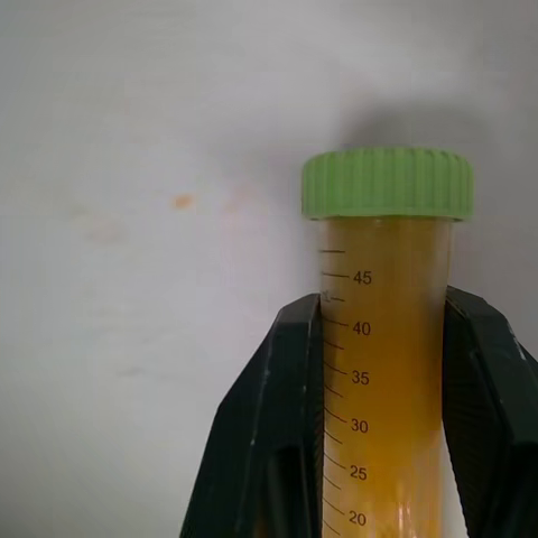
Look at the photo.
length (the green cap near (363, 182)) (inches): 1.3
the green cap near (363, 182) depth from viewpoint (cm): 7.7
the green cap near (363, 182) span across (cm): 1.2
